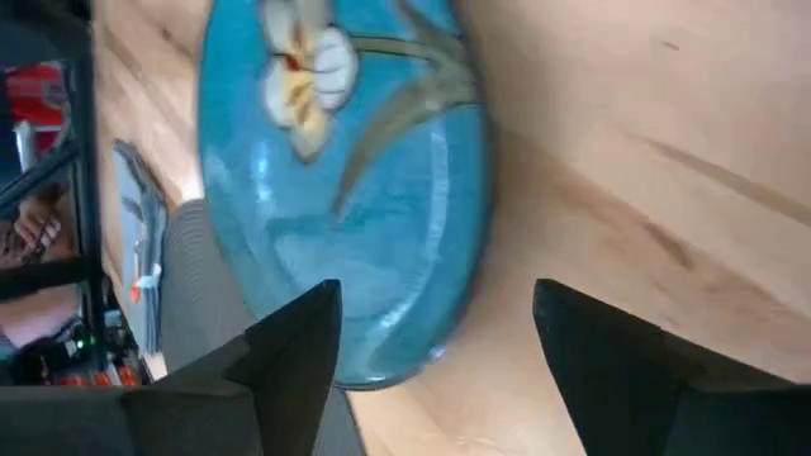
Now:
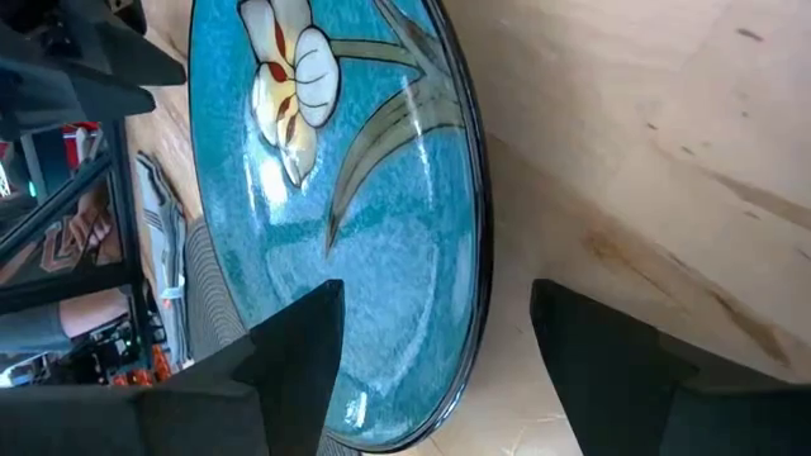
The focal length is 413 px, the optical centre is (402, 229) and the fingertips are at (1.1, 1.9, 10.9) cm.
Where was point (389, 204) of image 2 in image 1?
[399, 175]
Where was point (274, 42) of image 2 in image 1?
[290, 37]
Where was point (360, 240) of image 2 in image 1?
[369, 208]
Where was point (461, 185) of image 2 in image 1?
[469, 156]
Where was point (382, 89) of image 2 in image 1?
[399, 78]
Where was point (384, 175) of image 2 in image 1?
[396, 150]
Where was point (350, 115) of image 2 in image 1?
[366, 101]
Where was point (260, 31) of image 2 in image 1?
[276, 27]
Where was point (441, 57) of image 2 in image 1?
[459, 51]
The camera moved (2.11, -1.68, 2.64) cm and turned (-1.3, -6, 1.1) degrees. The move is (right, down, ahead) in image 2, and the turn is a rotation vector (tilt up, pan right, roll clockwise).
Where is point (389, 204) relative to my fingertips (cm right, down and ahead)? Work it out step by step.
Same point in image 1: (399, 175)
Lens distortion: small
Without the rotation = (399, 175) rotated by (1.3, 6, -1.1) degrees = (441, 165)
Shift in x = 441 − 389 = 52 px
Pixels from centre = 441 − 402 = 39 px
Depth = (focal length × move right − pixels from centre × move ahead) / shift = (413 × 2.11 − 39 × 2.64) / 52 = (871.43 − 102.96) / 52 = 768.47 / 52 = 14.8 cm
Right of the camera = (x − centre x) × depth / focal length = (389 − 402) × 14.8 / 413 = -0.5 cm
Down from the camera = (y − centre y) × depth / focal length = (204 − 229) × 14.8 / 413 = -0.9 cm
Offset = (right, down, depth) − fingertips = (-0.5, -0.9, 14.8) − (1.1, 1.9, 10.9) = (-1.6, -2.8, 3.9) cm
Would closing now pinch that exact spot? no
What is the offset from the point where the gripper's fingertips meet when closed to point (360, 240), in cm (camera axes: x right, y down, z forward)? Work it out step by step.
Same point in image 1: (369, 208)
Lens distortion: small
Without the rotation = (369, 208) rotated by (1.3, 6, -1.1) degrees = (412, 199)
Shift in x = 412 − 360 = 52 px
Pixels from centre = 412 − 402 = 10 px
Depth = (focal length × move right − pixels from centre × move ahead) / shift = (413 × 2.11 − 10 × 2.64) / 52 = (871.43 − 26.4) / 52 = 845.03 / 52 = 16.3 cm
Right of the camera = (x − centre x) × depth / focal length = (360 − 402) × 16.3 / 413 = -1.7 cm
Down from the camera = (y − centre y) × depth / focal length = (240 − 229) × 16.3 / 413 = 0.4 cm
Offset = (right, down, depth) − fingertips = (-1.7, 0.4, 16.3) − (1.1, 1.9, 10.9) = (-2.8, -1.5, 5.4) cm
Would closing now pinch that exact spot? no
